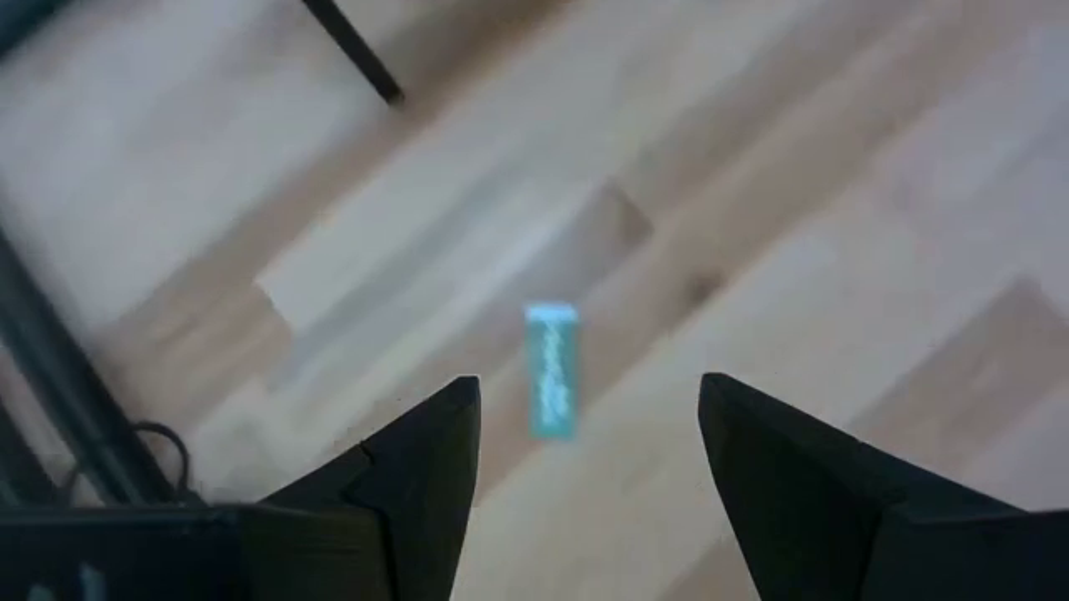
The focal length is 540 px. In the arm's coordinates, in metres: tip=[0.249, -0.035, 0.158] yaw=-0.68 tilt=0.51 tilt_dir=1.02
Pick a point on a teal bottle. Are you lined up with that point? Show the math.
Teal bottle: pixel (552, 371)
Spot straight below the gripper: (584, 396)
Gap right in the image ≈ -0.016 m
Gap up in the image ≈ 0.013 m
Image right, in the arm's axes = (cos(yaw), sin(yaw)) = (cos(-0.68), sin(-0.68)) = (0.778, -0.629)
Image up, in the arm's axes = (-sin(yaw), cos(yaw)) = (0.629, 0.778)
Move = gap right × image right + gap up × image up = -0.016 × (0.778, -0.629) + 0.013 × (0.629, 0.778) = (-0.004, 0.020) m
Target = tip + move = (0.249, -0.035) + (-0.004, 0.020) = (0.245, -0.015) m
Length of the move = √((-0.004)² + 0.020²) = 0.02040 m
Lined up (within 0.02 m)? 0.02040 ≥ 0.02, so no
